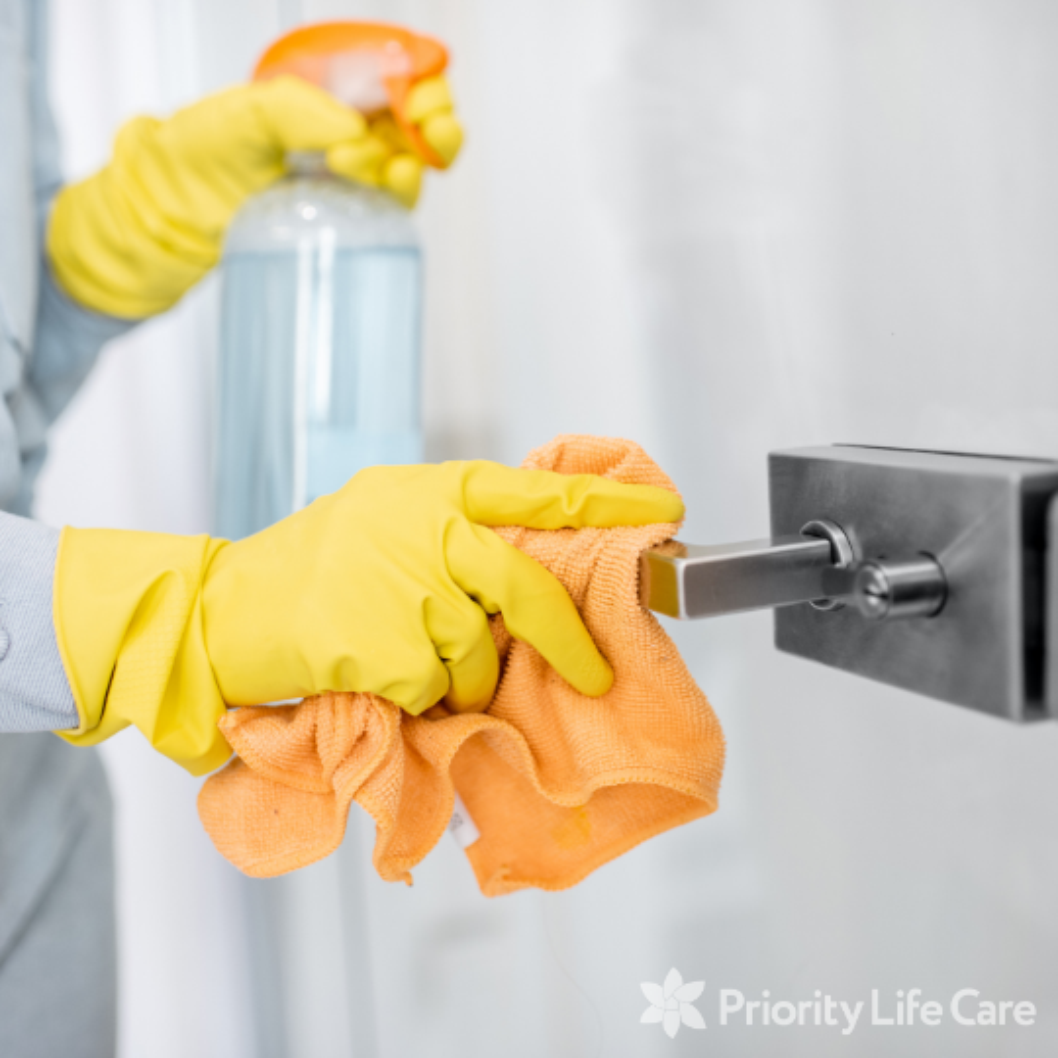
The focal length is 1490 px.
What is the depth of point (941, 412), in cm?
53.1
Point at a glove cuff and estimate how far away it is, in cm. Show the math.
Location: (140, 641)
Opposite edges: (106, 529), (191, 772)
Size in pixels = sqrt((191 - 106)^2 + (772 - 529)^2) = 257 px
Actual size ≈ 9.4 cm
Depth = focal length * actual size / size in pixels = 1490 * 9.4 / 257 = 54.5 cm
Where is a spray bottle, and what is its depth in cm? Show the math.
Location: (320, 300)
Opposite edges: (285, 516), (367, 26)
Size in pixels = sqrt((367 - 285)^2 + (516 - 26)^2) = 497 px
Actual size ≈ 27.6 cm
Depth = focal length * actual size / size in pixels = 1490 * 27.6 / 497 = 82.7 cm
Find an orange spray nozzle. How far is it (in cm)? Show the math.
Location: (361, 67)
Opposite edges: (275, 42), (439, 73)
Size in pixels = sqrt((439 - 275)^2 + (73 - 42)^2) = 167 px
Actual size ≈ 8.4 cm
Depth = focal length * actual size / size in pixels = 1490 * 8.4 / 167 = 74.9 cm
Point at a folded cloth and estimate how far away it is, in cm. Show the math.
Location: (504, 753)
Opposite edges: (226, 855), (676, 655)
Size in pixels = sqrt((676 - 226)^2 + (855 - 655)^2) = 492 px
Actual size ≈ 18.0 cm
Depth = focal length * actual size / size in pixels = 1490 * 18.0 / 492 = 54.5 cm
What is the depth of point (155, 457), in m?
1.02
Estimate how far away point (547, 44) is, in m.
0.73
